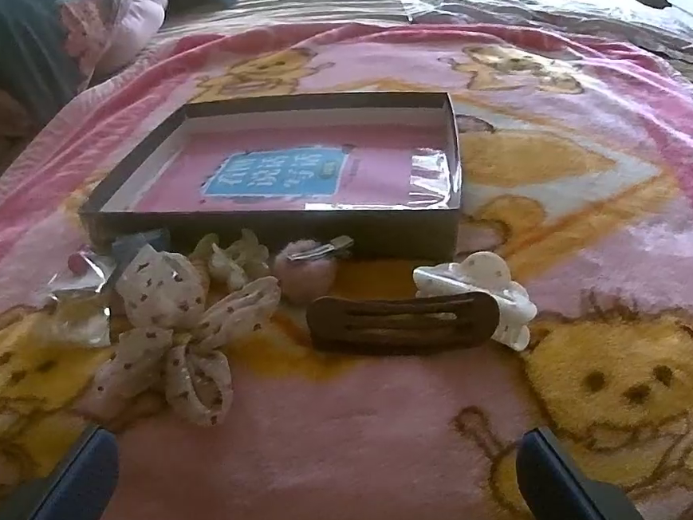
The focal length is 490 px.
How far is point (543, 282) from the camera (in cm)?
30.3
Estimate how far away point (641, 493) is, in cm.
19.1
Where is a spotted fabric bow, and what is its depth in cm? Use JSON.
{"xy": [174, 342], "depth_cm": 26.9}
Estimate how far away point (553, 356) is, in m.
0.255
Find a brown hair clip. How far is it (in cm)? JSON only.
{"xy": [458, 321], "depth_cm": 25.8}
